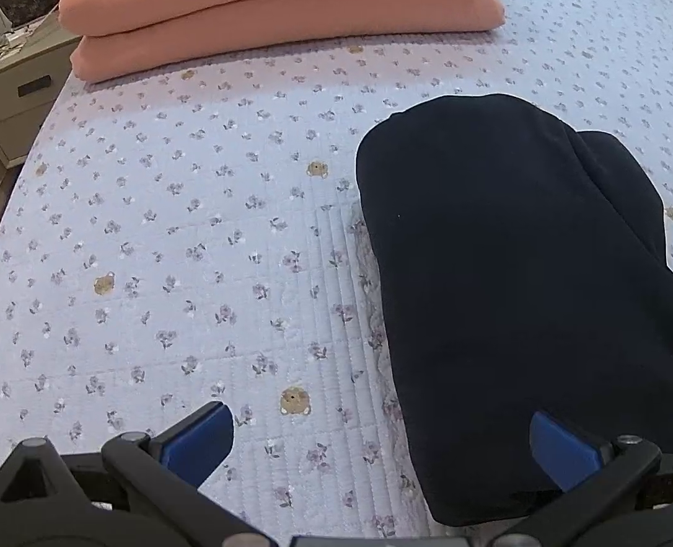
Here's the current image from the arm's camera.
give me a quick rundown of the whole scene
The gripper is over a bed covered in a pale quilted spread with small flowers and little bear faces. A black piece of fabric, apparently folded, lies on the right side, and folded peach-coloured bedding sits at the top. Part of a light cabinet with a dark handle shows at the upper left.
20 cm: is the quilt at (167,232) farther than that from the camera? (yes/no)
yes
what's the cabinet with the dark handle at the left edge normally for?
storing small items
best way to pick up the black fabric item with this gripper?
Pinch a fold or edge of the fabric between the jaws and lift slowly so it doesn't unfold or drag the bedding.
